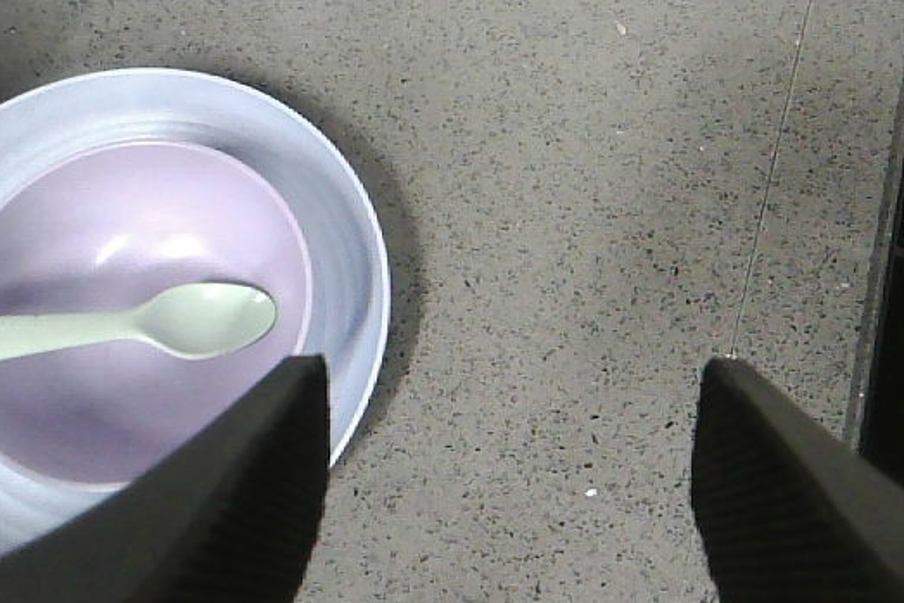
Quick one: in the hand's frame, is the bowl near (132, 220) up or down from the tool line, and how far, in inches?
You'd move 2.7in down.
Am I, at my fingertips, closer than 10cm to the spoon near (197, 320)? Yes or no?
No.
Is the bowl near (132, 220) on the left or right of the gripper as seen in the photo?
My answer: left.
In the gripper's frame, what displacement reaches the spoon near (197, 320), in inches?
Go 5.2in left, 4.0in down and 8.6in forward.
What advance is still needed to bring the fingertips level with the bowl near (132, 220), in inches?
9.7in from the fingertips.
